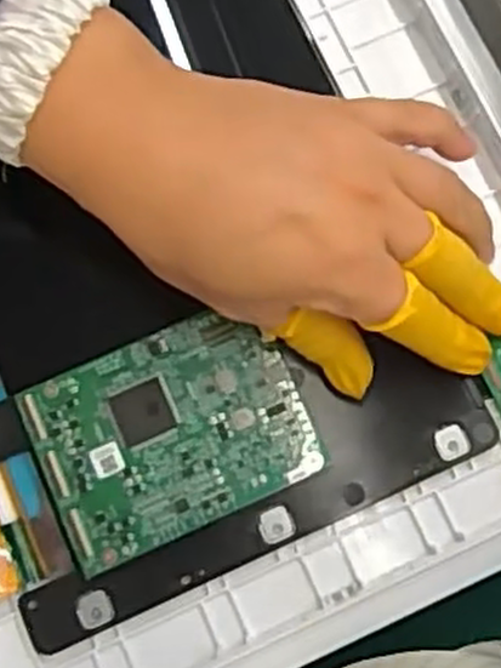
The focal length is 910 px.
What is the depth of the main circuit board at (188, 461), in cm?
32.7
